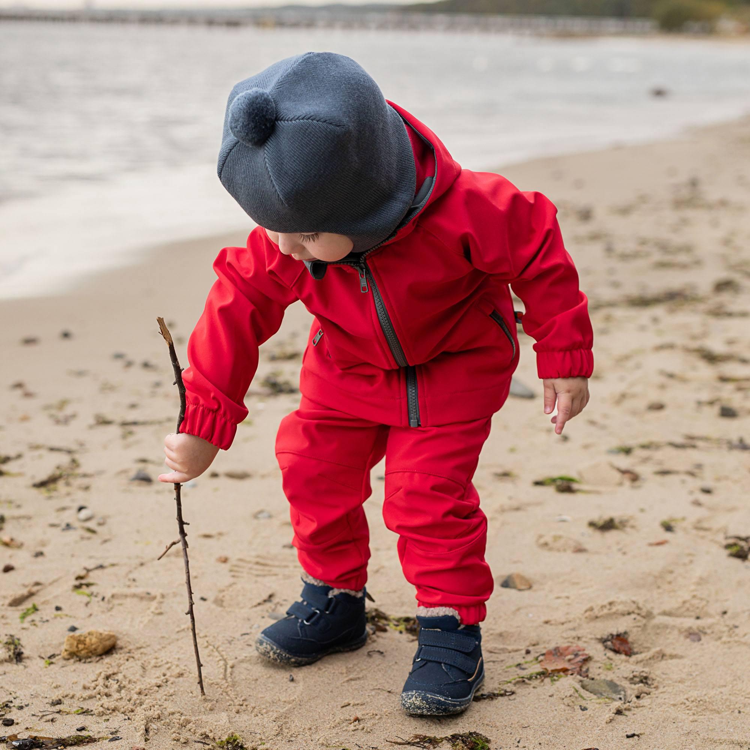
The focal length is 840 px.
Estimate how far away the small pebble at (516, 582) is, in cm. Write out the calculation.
Opposite edges: (501, 581), (532, 587)
Real size ≈ 9.1 cm
Apparent size = √((532 - 501)² + (587 - 581)²) = 32 px
Distance = focal length · real size / apparent size = 840 · 9.1 / 32 = 238.9 cm
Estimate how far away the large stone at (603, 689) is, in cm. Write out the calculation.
Opposite edges: (580, 684), (626, 692)
Real size ≈ 11.0 cm
Apparent size = √((626 - 580)² + (692 - 684)²) = 47 px
Distance = focal length · real size / apparent size = 840 · 11.0 / 47 = 196.6 cm
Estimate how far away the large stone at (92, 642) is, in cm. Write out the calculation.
Opposite edges: (63, 648), (116, 640)
Real size ≈ 13.3 cm
Apparent size = √((116 - 63)² + (648 - 640)²) = 54 px
Distance = focal length · real size / apparent size = 840 · 13.3 / 54 = 206.9 cm
